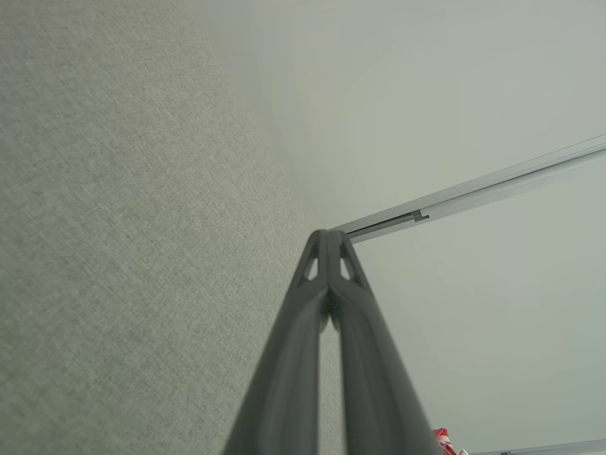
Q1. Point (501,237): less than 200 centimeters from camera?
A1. Yes.

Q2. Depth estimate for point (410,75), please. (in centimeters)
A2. Approximately 58.2 centimeters.

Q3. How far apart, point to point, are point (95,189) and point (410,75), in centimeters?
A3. Approximately 59.1 centimeters.

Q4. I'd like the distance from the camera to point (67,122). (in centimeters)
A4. Approximately 17.4 centimeters.

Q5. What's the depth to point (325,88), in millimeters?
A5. Approximately 636 millimeters.

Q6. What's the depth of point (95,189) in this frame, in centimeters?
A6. Approximately 17.6 centimeters.

